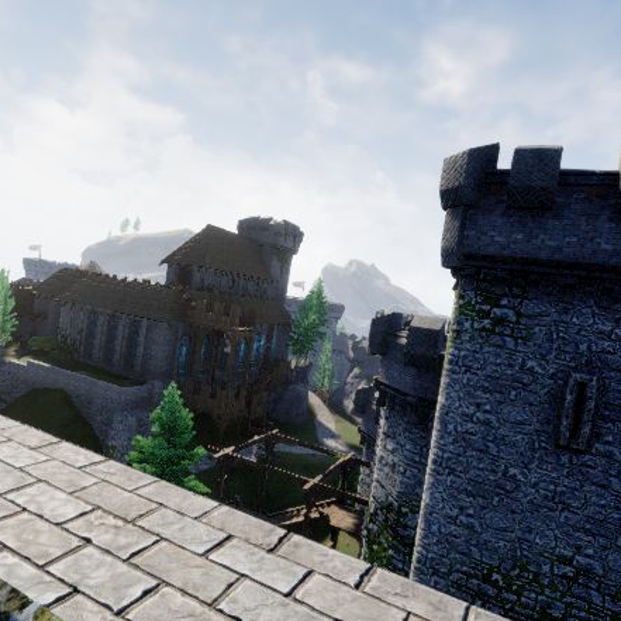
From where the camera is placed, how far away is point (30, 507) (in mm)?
1865

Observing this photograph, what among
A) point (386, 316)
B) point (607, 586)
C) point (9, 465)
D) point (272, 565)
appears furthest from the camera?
point (386, 316)

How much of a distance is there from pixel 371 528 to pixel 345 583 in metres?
23.6

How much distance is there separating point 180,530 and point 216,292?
5408cm

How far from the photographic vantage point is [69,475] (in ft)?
7.23

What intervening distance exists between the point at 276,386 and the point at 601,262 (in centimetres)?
4863

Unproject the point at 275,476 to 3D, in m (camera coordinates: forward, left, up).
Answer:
(41.57, 3.28, -15.43)

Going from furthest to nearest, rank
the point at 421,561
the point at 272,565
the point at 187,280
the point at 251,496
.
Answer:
1. the point at 187,280
2. the point at 251,496
3. the point at 421,561
4. the point at 272,565

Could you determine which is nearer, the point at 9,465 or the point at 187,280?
the point at 9,465

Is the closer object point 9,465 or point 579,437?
point 9,465

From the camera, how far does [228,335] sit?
42226mm

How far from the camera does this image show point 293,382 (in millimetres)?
64131

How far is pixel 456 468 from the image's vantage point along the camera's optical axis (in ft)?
51.5

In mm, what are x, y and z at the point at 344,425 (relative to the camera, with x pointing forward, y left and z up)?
(67078, -4998, -17253)

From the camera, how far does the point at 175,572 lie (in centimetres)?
160

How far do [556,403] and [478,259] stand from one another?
17.2ft

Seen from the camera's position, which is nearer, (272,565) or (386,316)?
(272,565)

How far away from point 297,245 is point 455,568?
58.9 meters

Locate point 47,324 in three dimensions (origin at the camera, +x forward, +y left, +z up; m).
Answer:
(54.52, 32.22, -1.76)

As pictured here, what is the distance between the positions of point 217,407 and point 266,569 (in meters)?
42.5

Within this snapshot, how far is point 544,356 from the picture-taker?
580 inches

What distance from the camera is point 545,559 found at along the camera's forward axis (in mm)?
14466

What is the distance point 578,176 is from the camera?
1417 cm
